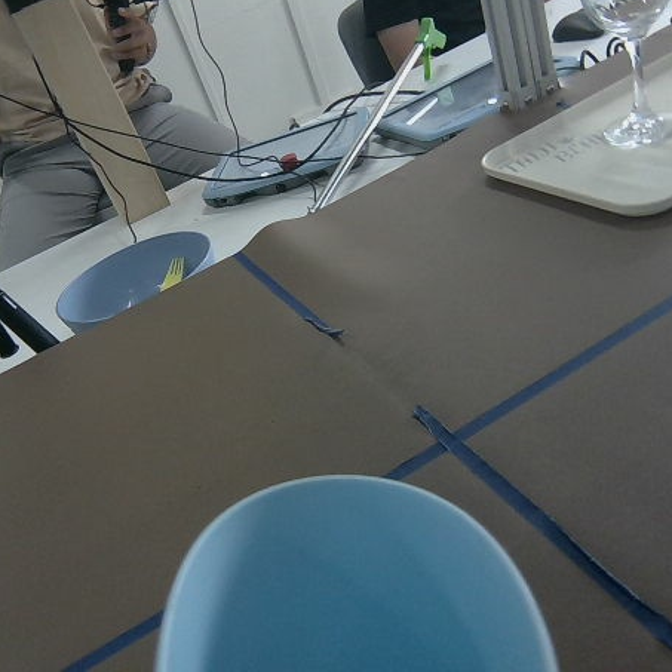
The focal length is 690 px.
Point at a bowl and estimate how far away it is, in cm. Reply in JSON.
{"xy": [125, 278], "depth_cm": 87.8}
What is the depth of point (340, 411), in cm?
46.5
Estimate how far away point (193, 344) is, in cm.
61.0
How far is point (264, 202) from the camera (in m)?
1.13
